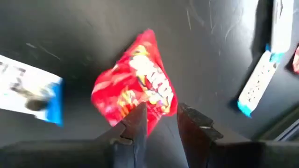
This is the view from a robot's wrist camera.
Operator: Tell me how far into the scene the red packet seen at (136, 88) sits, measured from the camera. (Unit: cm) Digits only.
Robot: 11.1
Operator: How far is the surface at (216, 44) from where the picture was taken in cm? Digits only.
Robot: 16.3
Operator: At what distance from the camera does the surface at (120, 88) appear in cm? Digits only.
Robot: 11.1
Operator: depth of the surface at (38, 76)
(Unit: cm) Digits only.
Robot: 10.4
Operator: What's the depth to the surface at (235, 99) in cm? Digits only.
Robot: 19.3
